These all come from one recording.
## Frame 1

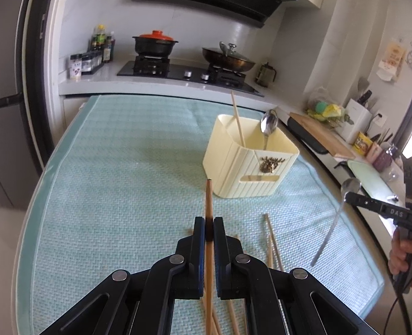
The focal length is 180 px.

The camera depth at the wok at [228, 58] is 82.5 centimetres.
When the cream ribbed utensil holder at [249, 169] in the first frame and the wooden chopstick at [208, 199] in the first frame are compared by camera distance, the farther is the cream ribbed utensil holder.
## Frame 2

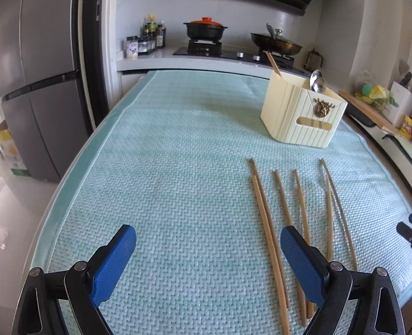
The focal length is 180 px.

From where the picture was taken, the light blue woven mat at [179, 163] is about 28.5 centimetres away.
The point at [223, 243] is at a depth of 19.4 centimetres.
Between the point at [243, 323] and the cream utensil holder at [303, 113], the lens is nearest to the point at [243, 323].
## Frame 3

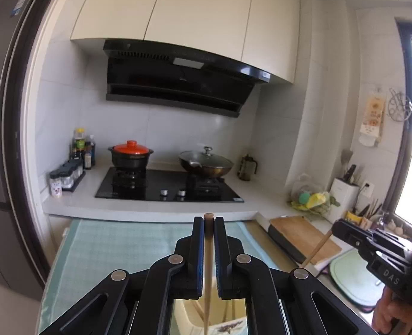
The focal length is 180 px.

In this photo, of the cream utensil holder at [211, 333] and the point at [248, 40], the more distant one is the point at [248, 40].
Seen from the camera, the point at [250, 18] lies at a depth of 76.0 centimetres.
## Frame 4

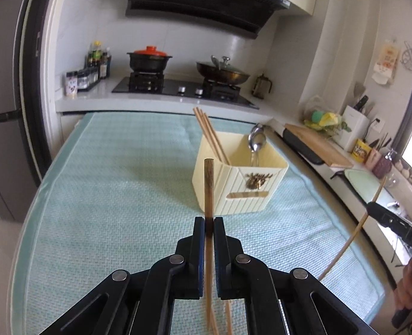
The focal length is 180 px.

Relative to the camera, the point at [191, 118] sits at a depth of 74.1 centimetres.
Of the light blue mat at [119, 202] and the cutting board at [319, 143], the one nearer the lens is the light blue mat.
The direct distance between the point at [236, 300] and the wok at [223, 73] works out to 94.3 centimetres.
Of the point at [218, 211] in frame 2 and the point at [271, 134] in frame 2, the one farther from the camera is the point at [271, 134] in frame 2.
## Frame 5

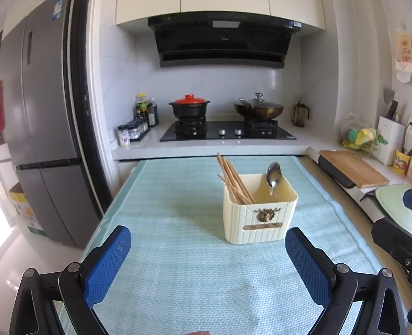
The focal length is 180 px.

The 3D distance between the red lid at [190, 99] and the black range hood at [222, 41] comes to 45.7 centimetres.
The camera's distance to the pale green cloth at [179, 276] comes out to 33.8 centimetres.
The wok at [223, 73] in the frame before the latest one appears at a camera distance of 86.8 centimetres.
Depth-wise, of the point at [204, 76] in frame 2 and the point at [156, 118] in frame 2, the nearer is the point at [156, 118] in frame 2.
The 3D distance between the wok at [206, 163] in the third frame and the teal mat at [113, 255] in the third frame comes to 61.9 centimetres.
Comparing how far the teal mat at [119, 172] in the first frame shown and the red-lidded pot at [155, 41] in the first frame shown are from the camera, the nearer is the teal mat.
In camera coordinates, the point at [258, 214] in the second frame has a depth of 22.6 centimetres.
